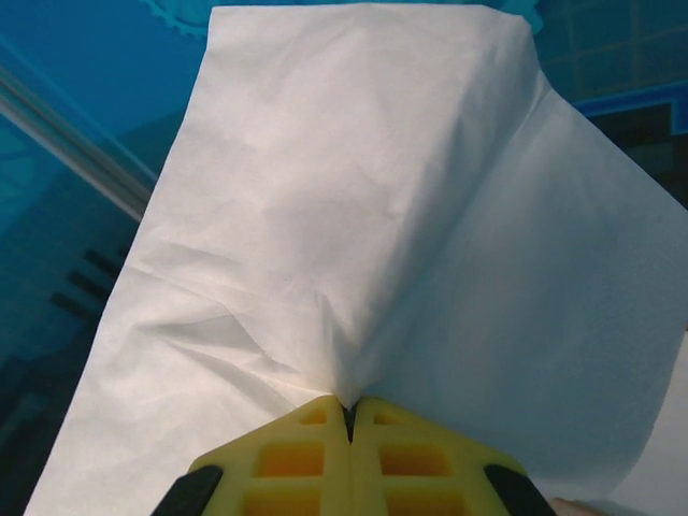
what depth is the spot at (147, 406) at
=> About 115mm.
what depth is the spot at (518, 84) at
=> About 111mm.
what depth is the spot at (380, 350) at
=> About 96mm.
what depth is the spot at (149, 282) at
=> About 121mm.
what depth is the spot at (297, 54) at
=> About 121mm.
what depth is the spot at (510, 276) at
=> About 120mm.
